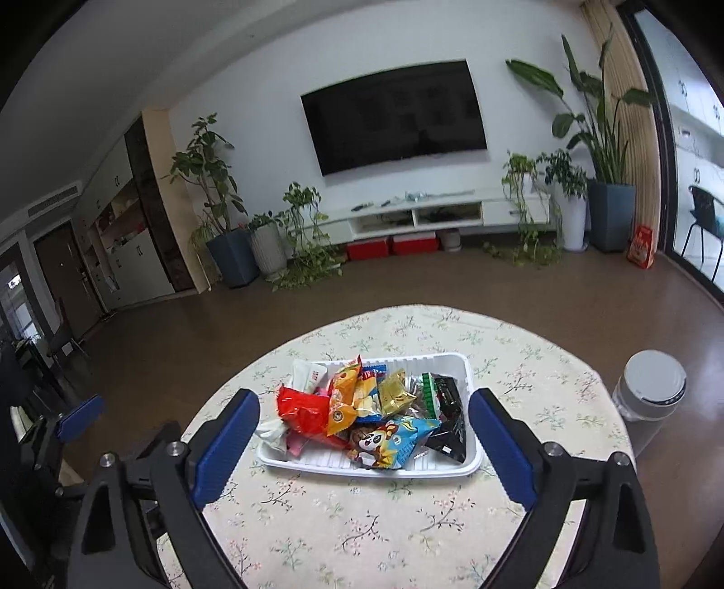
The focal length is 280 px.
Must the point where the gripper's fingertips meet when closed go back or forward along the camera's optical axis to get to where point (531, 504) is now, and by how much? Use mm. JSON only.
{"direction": "back", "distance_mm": 73}

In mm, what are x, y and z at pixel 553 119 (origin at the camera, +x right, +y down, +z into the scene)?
(1595, -1636, 1466)

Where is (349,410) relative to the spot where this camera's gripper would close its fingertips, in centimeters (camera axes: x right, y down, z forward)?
(-1.6, 6.8, 16.6)

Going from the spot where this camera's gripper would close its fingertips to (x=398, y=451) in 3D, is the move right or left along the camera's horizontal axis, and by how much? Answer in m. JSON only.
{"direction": "right", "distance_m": 0.037}

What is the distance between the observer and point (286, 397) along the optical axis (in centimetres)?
31.6

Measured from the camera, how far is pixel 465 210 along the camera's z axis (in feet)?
6.69

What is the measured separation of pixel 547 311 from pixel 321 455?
138.5 cm

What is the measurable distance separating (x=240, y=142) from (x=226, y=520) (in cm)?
283.5

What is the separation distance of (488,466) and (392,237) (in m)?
2.17

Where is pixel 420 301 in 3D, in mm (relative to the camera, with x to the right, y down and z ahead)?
(333, -78, 1591)

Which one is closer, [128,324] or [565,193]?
[565,193]

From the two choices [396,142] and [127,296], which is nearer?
[396,142]

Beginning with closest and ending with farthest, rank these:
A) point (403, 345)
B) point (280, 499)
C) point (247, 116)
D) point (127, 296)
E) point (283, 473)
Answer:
1. point (280, 499)
2. point (283, 473)
3. point (403, 345)
4. point (247, 116)
5. point (127, 296)

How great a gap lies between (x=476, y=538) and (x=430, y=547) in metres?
0.05

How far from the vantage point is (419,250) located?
221.7 cm

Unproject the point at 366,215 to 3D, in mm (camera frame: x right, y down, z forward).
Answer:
(31, -772, 2060)

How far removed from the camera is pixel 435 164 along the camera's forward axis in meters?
1.99

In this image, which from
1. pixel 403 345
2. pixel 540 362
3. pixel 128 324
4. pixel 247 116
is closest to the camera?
pixel 540 362

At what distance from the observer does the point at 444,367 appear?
38.7cm

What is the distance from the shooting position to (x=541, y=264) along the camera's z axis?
165.0cm

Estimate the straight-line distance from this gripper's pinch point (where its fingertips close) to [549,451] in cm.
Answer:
8.6

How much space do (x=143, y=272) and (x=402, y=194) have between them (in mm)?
3354

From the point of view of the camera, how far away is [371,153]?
2.00m

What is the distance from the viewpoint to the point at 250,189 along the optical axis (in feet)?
7.67

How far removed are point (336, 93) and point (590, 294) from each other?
2.34 meters

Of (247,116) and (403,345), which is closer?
(403,345)

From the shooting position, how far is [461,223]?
76.39 inches
